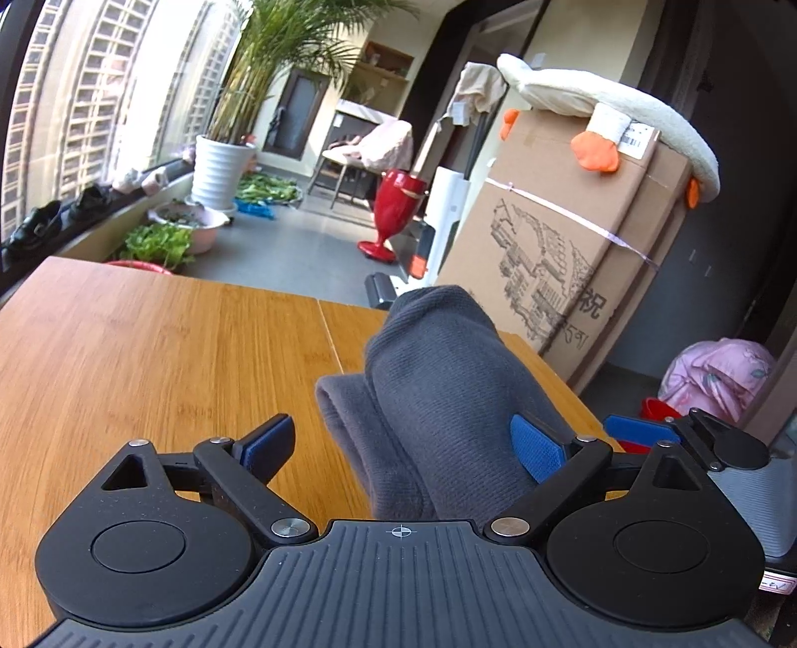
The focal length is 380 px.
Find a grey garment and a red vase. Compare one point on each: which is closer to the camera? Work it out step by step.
Grey garment: at (422, 423), depth ≈ 13.5 cm
Red vase: at (399, 194), depth ≈ 187.7 cm
Comparison: 13.5 < 187.7
Closer to the camera: grey garment
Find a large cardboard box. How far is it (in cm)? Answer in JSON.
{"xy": [524, 259], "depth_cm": 65.0}
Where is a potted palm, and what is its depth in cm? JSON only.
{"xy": [283, 34], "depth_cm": 129.4}
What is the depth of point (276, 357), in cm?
24.0
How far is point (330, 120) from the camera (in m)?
3.202
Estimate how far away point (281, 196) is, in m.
2.504
